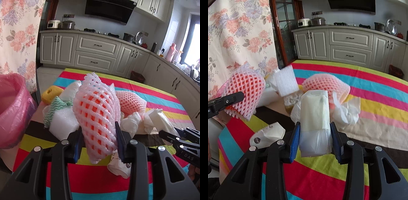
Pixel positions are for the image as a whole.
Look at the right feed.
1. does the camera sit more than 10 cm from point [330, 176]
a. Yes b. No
a. Yes
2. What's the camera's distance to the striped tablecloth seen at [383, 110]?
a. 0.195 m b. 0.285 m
a. 0.195 m
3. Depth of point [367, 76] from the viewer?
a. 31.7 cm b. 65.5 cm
a. 31.7 cm
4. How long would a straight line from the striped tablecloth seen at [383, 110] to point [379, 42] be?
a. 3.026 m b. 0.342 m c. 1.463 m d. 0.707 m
c. 1.463 m
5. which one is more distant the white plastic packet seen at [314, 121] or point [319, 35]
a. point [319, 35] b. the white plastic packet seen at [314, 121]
a. point [319, 35]
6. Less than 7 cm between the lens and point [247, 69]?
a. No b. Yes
a. No
